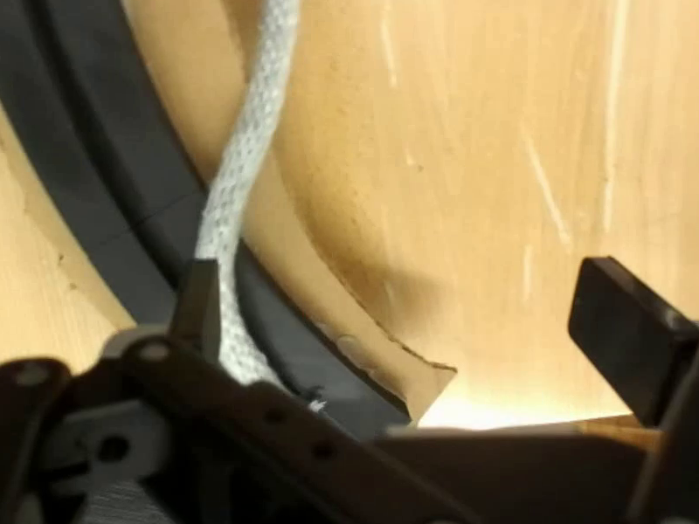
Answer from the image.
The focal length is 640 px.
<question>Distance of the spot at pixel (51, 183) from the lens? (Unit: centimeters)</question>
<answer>30.6 centimeters</answer>
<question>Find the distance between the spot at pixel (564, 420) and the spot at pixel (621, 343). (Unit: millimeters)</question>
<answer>308 millimeters</answer>
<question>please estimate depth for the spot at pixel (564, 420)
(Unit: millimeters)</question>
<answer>431 millimeters</answer>
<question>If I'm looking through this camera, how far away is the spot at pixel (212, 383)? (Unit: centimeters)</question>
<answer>10.0 centimeters</answer>
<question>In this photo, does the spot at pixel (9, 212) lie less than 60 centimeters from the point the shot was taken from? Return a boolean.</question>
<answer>true</answer>
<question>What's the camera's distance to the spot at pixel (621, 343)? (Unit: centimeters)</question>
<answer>14.6 centimeters</answer>
